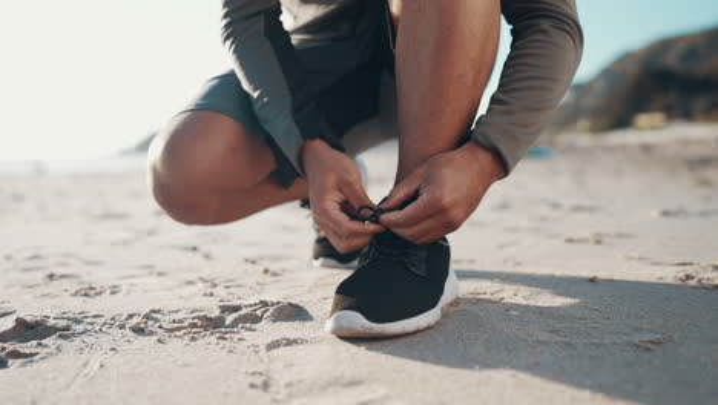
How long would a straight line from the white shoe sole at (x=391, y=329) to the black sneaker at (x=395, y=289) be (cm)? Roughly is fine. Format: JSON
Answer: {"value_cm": 6}
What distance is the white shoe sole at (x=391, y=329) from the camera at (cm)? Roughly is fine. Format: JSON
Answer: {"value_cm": 108}
